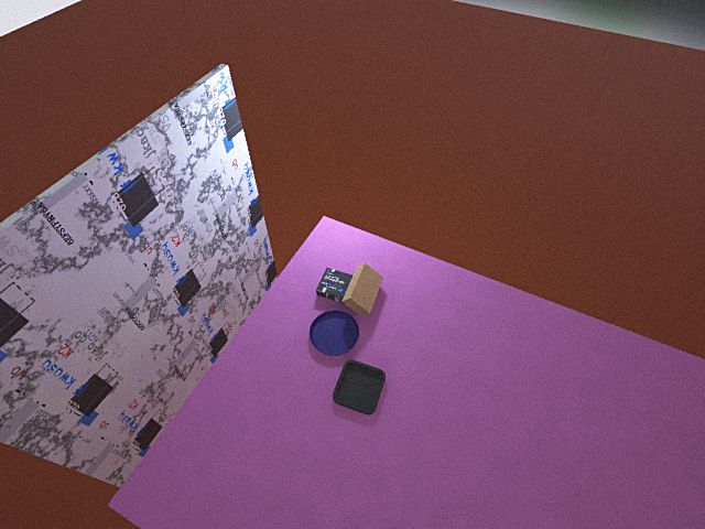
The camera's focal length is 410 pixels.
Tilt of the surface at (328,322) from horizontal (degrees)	1
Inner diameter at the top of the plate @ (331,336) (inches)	5
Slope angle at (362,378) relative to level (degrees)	0
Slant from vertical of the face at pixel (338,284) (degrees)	90
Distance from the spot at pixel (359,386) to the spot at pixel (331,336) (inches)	6
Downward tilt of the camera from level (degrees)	53
